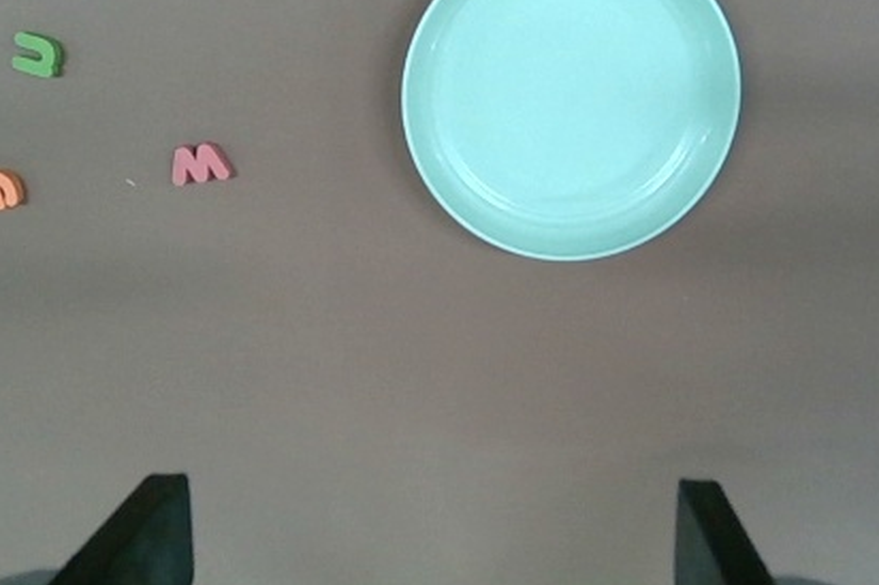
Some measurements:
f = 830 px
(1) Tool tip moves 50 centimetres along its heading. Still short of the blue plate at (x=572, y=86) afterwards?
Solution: no
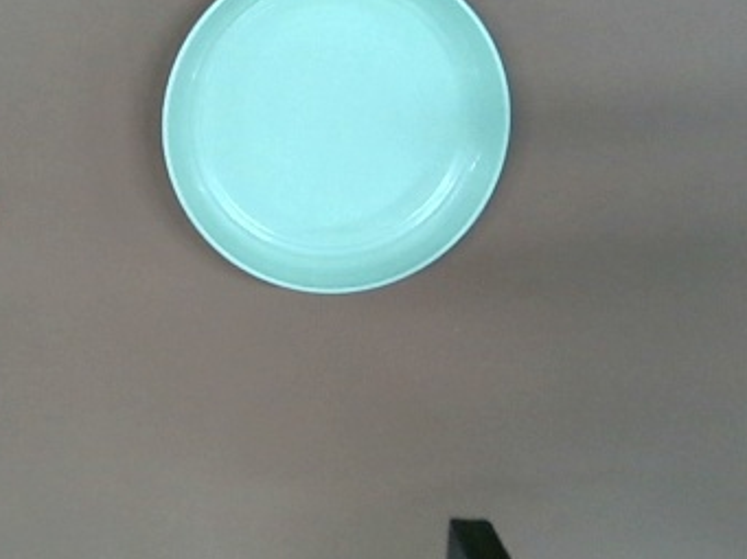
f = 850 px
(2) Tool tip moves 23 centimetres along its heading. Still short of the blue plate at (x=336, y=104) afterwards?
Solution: yes
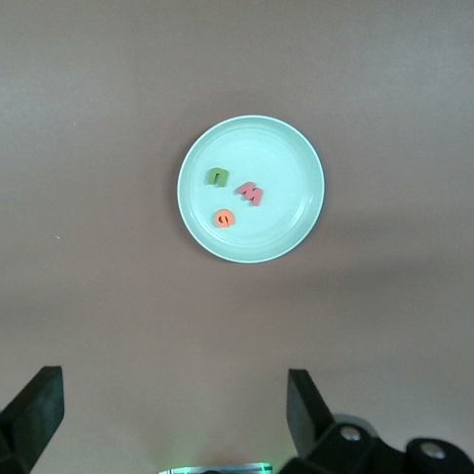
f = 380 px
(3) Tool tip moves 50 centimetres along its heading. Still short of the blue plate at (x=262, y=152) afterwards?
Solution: no
